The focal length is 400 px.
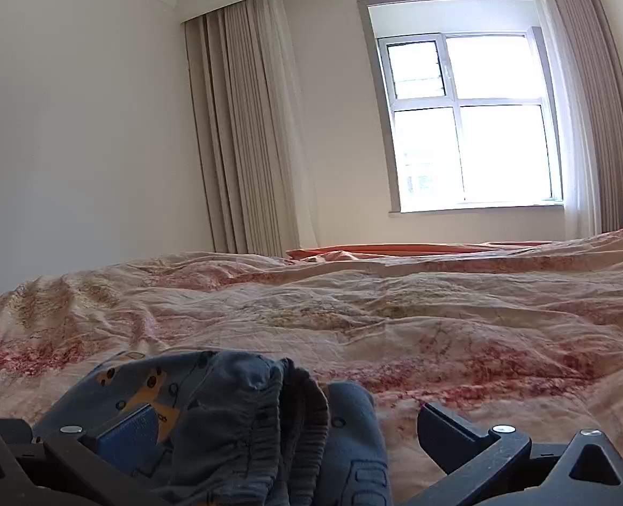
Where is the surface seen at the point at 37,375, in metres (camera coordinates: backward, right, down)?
(-0.362, -0.311, 0.130)

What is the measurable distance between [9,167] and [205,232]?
64.26 inches

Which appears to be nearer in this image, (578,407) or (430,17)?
(578,407)

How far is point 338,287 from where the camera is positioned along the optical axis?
0.604m

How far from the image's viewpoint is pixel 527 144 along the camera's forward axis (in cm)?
300.1

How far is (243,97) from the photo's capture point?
8.971ft

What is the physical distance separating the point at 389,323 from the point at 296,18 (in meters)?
2.969

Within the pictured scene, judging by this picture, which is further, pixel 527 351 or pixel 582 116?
pixel 582 116

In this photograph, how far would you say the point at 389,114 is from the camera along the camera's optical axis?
8.742 ft

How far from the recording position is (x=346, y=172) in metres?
2.787

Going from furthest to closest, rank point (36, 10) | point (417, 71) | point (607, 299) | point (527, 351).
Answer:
1. point (417, 71)
2. point (36, 10)
3. point (607, 299)
4. point (527, 351)

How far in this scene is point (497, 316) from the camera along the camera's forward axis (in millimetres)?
379

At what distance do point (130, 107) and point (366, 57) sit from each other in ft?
5.334

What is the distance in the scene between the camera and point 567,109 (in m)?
2.208

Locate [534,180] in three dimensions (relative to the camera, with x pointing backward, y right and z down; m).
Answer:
(-3.017, 1.888, -0.677)

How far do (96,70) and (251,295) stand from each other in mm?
2022

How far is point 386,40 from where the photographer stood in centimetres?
313.3

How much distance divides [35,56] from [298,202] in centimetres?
189.5

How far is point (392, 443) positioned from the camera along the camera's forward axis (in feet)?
0.701

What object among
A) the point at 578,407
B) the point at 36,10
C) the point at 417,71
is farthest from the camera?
the point at 417,71

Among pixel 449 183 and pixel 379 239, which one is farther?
pixel 449 183

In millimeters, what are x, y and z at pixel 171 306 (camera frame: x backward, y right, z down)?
(-551, -202, 74)

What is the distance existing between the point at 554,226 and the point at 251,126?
7.365ft
